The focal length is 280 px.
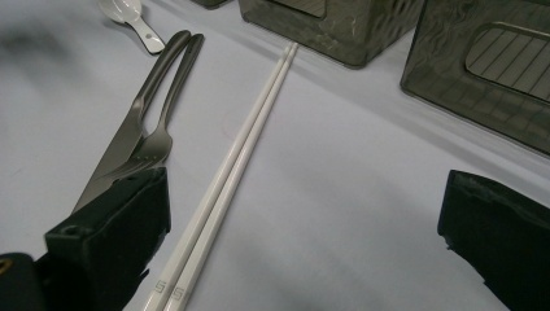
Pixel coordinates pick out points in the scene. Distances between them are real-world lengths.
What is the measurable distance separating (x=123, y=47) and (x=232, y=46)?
117 millimetres

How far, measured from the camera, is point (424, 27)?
0.17 m

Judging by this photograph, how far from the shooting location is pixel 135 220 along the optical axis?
0.07m

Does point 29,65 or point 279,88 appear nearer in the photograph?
point 279,88

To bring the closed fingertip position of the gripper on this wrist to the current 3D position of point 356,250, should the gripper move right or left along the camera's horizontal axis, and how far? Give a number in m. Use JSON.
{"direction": "right", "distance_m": 0.030}

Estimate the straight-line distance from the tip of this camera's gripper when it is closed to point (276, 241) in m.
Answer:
0.05

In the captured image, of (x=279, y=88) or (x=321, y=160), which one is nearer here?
(x=321, y=160)

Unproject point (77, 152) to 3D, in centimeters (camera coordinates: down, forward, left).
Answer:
(-0.2, 19.9, 14.0)

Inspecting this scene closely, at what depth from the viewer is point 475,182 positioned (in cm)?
7.4

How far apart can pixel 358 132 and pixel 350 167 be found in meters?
0.03

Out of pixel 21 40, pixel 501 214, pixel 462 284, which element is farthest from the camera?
pixel 21 40

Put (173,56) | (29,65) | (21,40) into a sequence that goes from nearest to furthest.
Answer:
1. (173,56)
2. (29,65)
3. (21,40)

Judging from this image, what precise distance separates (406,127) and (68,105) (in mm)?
263

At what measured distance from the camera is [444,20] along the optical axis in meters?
0.16

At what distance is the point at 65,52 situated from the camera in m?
0.29

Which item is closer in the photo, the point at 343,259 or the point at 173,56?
the point at 343,259

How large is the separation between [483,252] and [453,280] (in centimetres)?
6.3

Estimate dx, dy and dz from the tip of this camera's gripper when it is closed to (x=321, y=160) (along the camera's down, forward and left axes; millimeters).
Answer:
(-4, 57, -19)

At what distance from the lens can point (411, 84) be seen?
7.69 inches

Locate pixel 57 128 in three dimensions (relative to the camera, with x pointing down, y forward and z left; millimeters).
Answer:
(-21, 217, 168)

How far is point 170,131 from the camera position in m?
0.20

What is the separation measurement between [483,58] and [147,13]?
1.100ft

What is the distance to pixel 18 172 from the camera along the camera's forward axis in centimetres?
19.3

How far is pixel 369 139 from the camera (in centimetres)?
17.4

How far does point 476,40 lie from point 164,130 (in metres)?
0.20

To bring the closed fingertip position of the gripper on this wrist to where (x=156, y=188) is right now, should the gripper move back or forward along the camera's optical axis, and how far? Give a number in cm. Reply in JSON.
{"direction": "back", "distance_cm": 3.7}

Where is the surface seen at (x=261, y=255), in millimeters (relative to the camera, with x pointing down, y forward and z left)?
(49, 138, 6)
